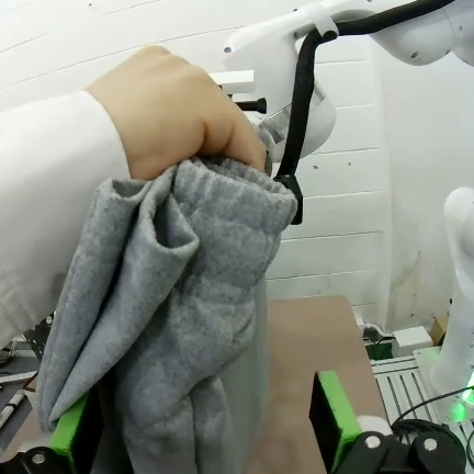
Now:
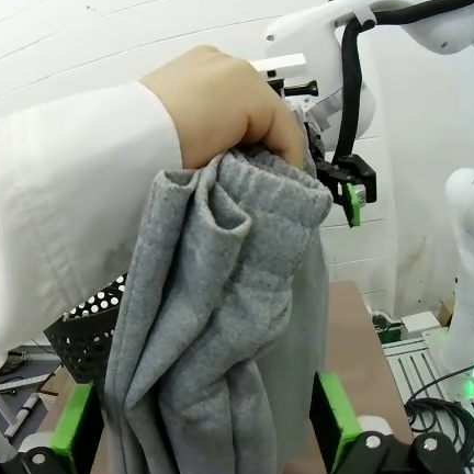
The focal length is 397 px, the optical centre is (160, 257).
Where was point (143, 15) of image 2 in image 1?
[145, 15]
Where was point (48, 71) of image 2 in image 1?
[47, 68]
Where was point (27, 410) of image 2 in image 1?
[13, 407]
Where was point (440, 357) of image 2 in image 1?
[430, 377]
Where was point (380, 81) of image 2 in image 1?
[382, 92]
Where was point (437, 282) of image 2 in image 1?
[431, 296]
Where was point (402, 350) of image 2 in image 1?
[391, 368]
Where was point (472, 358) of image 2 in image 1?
[462, 381]
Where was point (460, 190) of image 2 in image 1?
[459, 209]
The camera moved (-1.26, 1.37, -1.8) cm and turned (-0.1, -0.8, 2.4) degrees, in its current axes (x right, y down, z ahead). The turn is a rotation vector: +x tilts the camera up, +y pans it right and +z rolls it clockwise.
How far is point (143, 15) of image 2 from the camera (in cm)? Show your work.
Same point in image 1: (145, 15)
Lens distortion: too large to triangulate
Estimated depth ≈ 151.4 cm
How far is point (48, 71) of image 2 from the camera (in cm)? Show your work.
Same point in image 1: (47, 68)
Lens distortion: too large to triangulate
Estimated depth ≈ 167.9 cm
